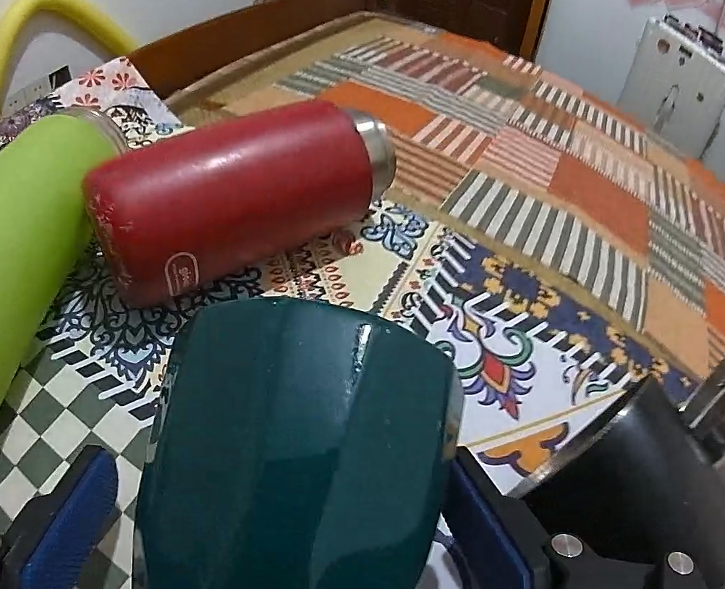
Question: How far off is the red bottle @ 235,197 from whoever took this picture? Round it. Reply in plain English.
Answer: The red bottle @ 235,197 has a depth from the camera of 15 cm.

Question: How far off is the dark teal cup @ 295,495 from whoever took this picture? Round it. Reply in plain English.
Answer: The dark teal cup @ 295,495 has a depth from the camera of 7 cm.

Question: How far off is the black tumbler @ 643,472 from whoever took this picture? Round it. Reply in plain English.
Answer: The black tumbler @ 643,472 has a depth from the camera of 9 cm.

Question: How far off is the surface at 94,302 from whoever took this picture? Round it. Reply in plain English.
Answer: The surface at 94,302 has a depth from the camera of 17 cm.

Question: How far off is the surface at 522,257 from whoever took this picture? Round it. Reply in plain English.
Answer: The surface at 522,257 has a depth from the camera of 50 cm.

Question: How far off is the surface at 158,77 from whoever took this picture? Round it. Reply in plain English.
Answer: The surface at 158,77 has a depth from the camera of 60 cm.

